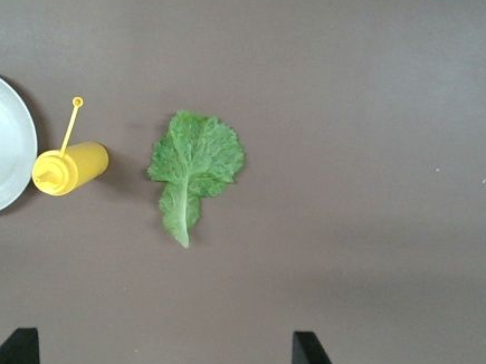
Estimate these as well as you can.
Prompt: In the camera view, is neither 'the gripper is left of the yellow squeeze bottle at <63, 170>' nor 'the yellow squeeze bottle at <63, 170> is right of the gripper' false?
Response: No.

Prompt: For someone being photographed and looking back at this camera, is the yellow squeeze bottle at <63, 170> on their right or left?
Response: Right.

